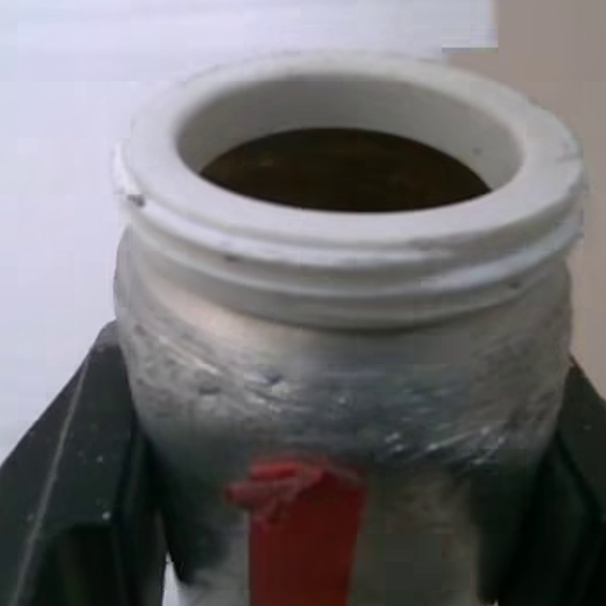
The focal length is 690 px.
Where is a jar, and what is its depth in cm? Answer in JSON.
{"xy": [375, 454], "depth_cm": 5.6}
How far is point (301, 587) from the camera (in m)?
0.07
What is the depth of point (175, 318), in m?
0.06
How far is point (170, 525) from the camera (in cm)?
7.2
